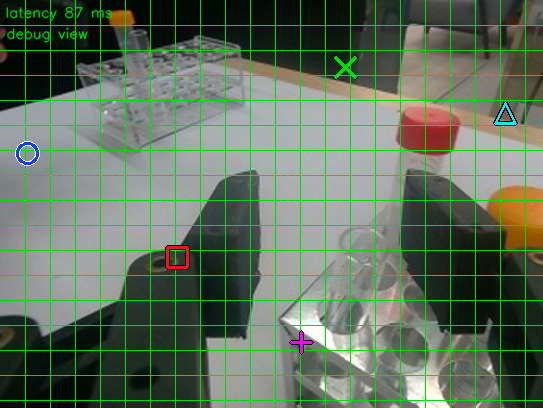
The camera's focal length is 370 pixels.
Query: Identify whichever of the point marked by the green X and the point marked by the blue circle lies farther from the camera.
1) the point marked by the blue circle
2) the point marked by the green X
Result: 2)
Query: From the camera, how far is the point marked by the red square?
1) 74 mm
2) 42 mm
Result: 1)
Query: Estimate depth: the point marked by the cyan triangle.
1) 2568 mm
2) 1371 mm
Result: 2)
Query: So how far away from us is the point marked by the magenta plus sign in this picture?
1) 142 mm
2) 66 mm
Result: 1)
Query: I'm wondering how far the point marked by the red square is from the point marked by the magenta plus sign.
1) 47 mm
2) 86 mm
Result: 2)
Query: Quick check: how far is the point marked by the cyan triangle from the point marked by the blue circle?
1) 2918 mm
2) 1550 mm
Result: 2)
